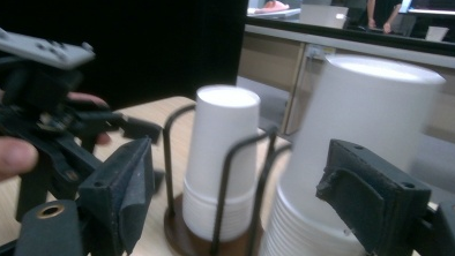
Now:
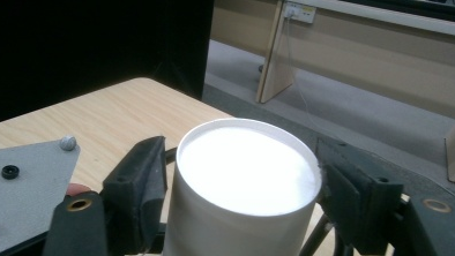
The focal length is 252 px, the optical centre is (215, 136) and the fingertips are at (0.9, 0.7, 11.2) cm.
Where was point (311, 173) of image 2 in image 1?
[255, 100]
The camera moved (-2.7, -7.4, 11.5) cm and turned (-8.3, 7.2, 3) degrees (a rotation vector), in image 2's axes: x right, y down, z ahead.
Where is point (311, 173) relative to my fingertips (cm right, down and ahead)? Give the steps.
In image 1: (255, 100)
Lens distortion: small
With the camera's turn undone = (255, 100) rotated by (8.3, -7.2, -3) degrees = (221, 61)
Parallax in y = 61 − 173 = -112 px
Pixels from centre = 61 − 136 = -75 px
Depth = (focal length × move down − pixels from centre × move ahead) ÷ parallax = (252 × (-7.4) − (-75) × 11.5) ÷ (-112) = (-1864.8 − (-862.5)) ÷ (-112) = -1002.3 ÷ (-112) = 8.9 cm
Right of the camera = (x − centre x) × depth ÷ focal length = (311 − 215) × 8.9 ÷ 252 = 3.4 cm
Down from the camera = (y − centre y) × depth ÷ focal length = (173 − 136) × 8.9 ÷ 252 = 1.3 cm
From the fingertips = (right, down, depth) − fingertips = (3.4, 1.3, 8.9) − (0.9, 0.7, 11.2) = (2.5, 0.6, -2.3) cm
Would closing now pinch that exact spot? maybe
